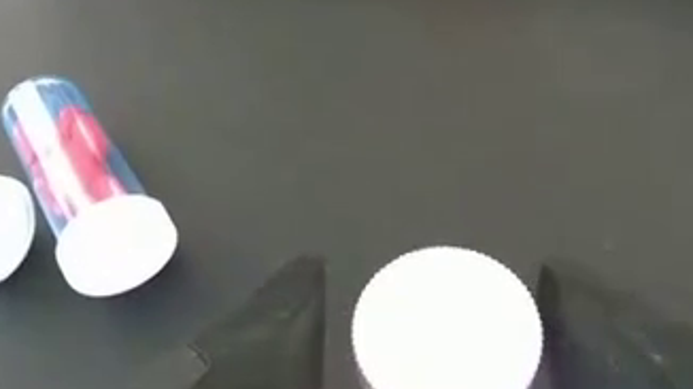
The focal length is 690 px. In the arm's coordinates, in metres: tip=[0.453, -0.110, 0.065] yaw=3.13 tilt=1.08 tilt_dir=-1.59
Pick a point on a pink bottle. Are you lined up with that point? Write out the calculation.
Pink bottle: pixel (447, 339)
Spot straight below the gripper: (435, 285)
Gap right in the image ≈ 0.000 m
Gap up in the image ≈ -0.014 m
Image right, in the arm's axes = (cos(yaw), sin(yaw)) = (cos(3.13), sin(3.13)) = (-1.000, 0.012)
Image up, in the arm's axes = (-sin(yaw), cos(yaw)) = (-0.012, -1.000)
Move = gap right × image right + gap up × image up = 0.000 × (-1.000, 0.012) + (-0.014) × (-0.012, -1.000) = (0.000, 0.014) m
New position = tip + move = (0.453, -0.110) + (0.000, 0.014) = (0.453, -0.096) m
Distance to move = √(0.000² + 0.014²) = 0.014 m
Lined up (within 0.02 m)? 0.014 < 0.02, so yes
